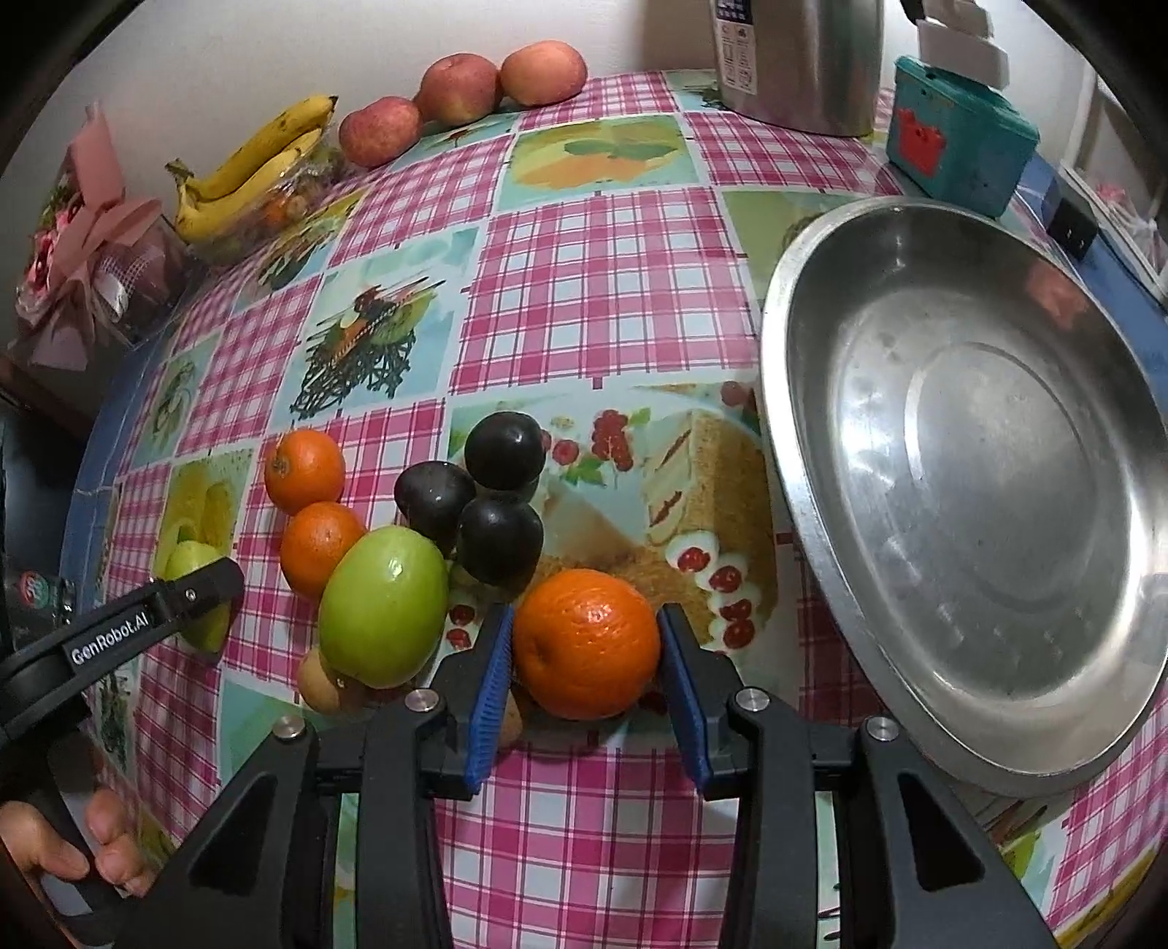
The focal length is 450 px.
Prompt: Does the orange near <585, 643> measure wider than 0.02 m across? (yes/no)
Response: Yes.

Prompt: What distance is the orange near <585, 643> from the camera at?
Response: About 9.6 cm.

